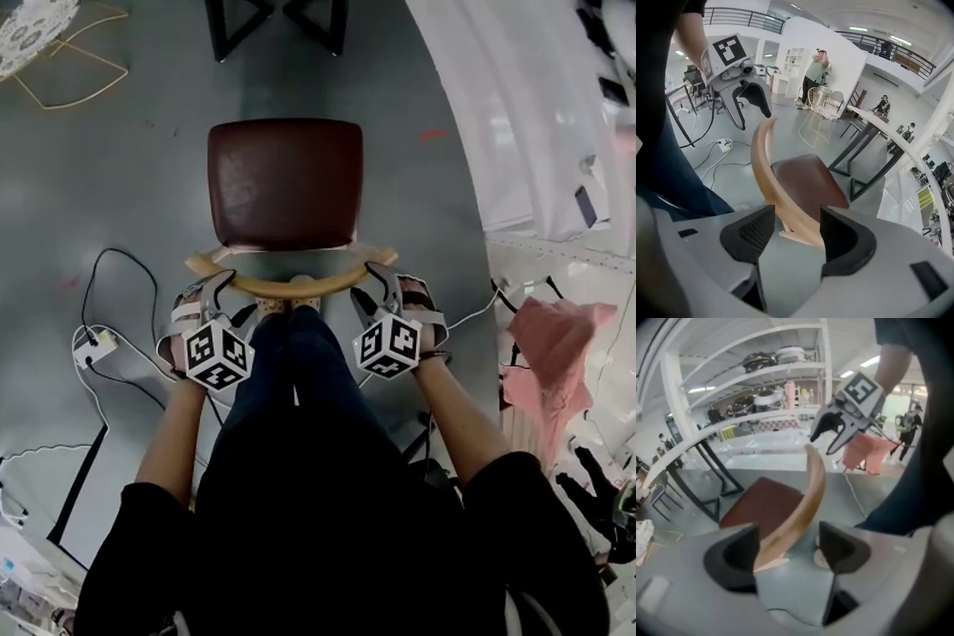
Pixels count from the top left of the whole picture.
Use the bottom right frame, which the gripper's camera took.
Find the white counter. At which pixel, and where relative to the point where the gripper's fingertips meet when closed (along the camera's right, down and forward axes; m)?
[757, 441], offset (-0.541, -0.566, 1.132)

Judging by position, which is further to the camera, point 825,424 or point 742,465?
point 742,465

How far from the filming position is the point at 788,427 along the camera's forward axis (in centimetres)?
183.5

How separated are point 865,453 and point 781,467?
4.103 ft

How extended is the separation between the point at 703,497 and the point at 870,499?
81.97 inches

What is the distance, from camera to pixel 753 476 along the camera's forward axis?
122.9 centimetres

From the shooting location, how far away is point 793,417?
5.880 feet

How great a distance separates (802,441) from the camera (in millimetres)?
1084

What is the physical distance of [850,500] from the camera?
34.70 inches

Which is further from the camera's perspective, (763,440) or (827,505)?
(763,440)

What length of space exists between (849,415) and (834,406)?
0.147ft

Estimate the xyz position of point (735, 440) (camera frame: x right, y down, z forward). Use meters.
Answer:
(-1.090, -0.672, 1.452)

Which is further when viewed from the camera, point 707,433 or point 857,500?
point 857,500

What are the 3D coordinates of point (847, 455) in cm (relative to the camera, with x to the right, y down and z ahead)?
(73.3, -30.6, 120.1)

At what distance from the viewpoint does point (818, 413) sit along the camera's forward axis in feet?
0.712

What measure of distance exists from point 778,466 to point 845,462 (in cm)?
109.7

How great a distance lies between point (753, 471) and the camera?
4.291 feet

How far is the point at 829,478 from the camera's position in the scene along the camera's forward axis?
1.108 metres
